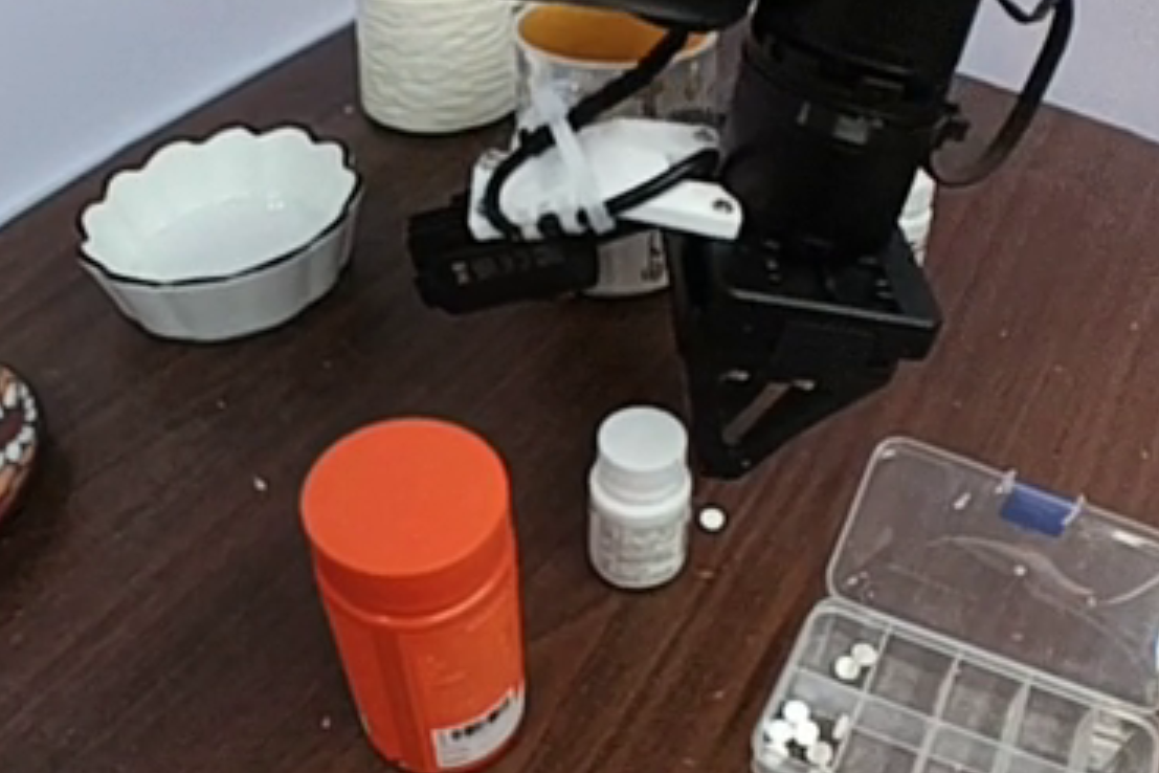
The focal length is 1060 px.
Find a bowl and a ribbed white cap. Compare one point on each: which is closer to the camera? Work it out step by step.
Bowl: at (212, 240), depth ~ 53.5 cm
Ribbed white cap: at (645, 444), depth ~ 32.7 cm
Depths: 32.7 < 53.5
Answer: ribbed white cap
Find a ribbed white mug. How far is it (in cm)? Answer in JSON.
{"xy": [435, 45], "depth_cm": 56.8}
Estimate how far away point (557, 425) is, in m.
0.420
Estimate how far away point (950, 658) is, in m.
0.312
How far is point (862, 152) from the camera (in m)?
0.250
